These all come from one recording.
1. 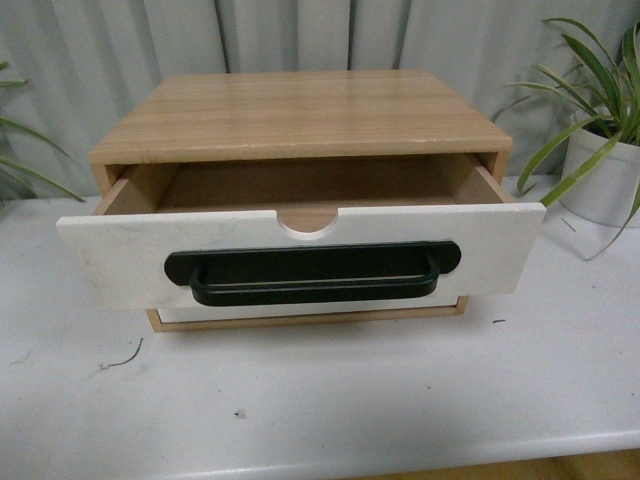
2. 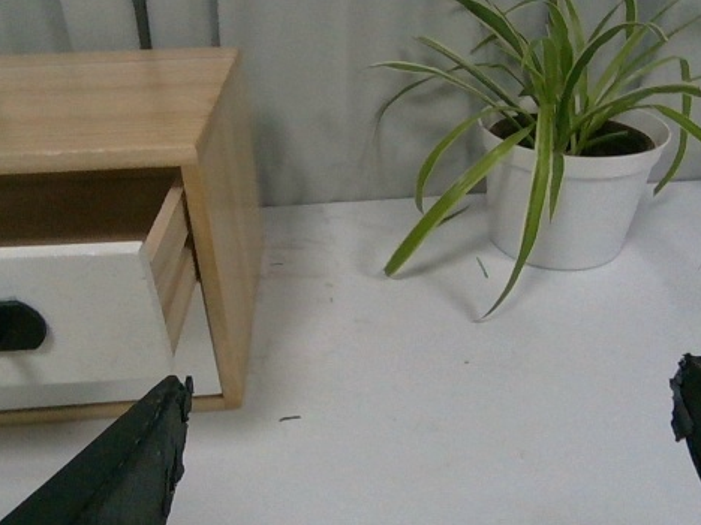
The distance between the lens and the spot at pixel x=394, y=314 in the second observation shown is 55.5 cm.
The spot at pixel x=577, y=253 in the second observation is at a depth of 59.2 cm.
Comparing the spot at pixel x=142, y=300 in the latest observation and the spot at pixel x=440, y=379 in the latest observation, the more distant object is the spot at pixel x=440, y=379 in the latest observation.
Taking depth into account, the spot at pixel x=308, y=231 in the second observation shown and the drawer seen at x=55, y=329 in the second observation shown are 41.9 cm apart.
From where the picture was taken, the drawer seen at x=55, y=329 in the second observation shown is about 29.2 cm away.
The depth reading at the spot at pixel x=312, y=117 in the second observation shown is 66.7 cm.
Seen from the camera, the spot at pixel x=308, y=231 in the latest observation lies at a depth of 69.5 cm.
